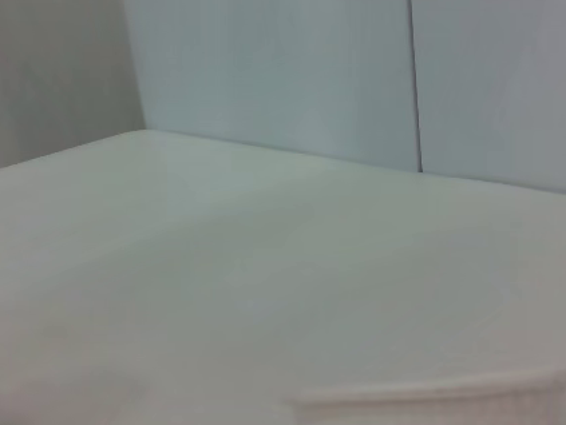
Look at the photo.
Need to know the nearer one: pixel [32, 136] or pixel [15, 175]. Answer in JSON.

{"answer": "pixel [15, 175]"}

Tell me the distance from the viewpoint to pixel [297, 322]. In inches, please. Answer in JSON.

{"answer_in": 16.5}

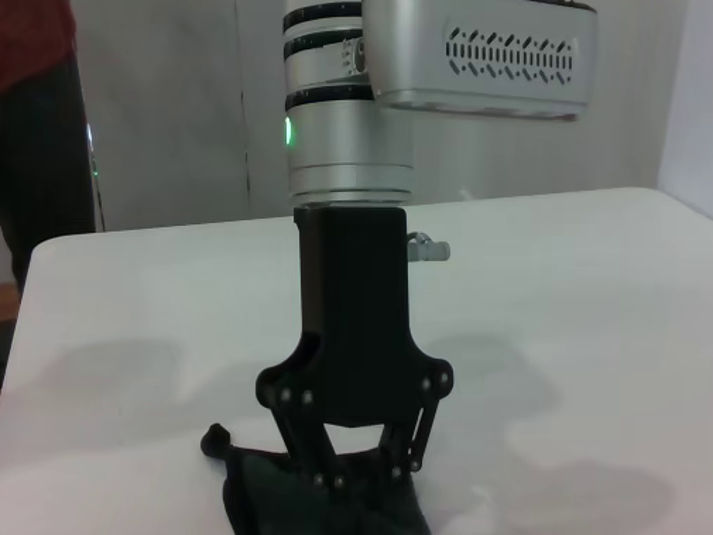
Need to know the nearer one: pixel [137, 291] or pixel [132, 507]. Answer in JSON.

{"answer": "pixel [132, 507]"}

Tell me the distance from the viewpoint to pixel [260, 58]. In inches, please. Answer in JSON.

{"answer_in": 73.6}

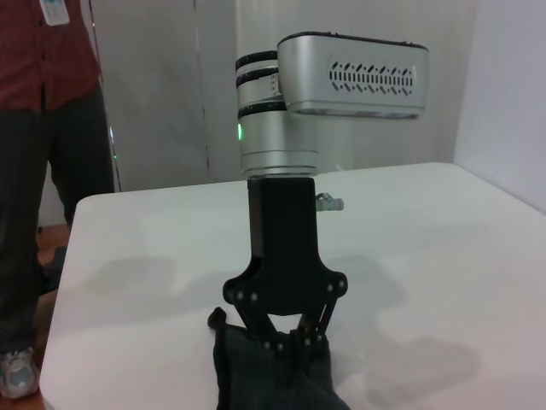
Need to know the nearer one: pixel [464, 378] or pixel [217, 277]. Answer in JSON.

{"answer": "pixel [464, 378]"}

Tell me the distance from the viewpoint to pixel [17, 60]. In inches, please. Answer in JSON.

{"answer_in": 42.5}

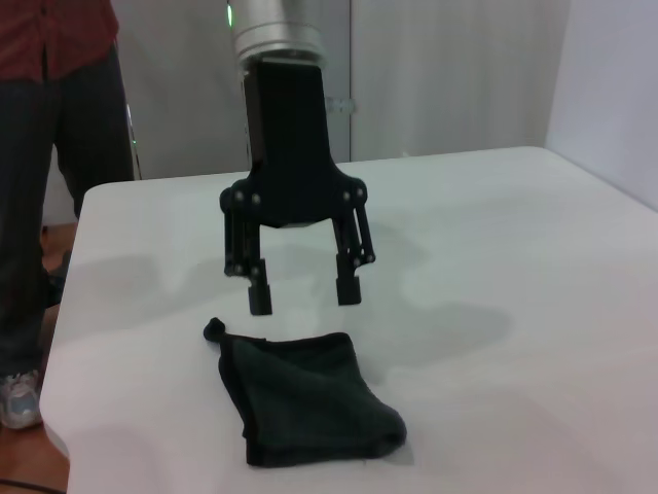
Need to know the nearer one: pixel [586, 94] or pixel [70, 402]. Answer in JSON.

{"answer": "pixel [70, 402]"}

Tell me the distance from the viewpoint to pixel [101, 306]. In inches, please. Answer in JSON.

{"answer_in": 19.7}

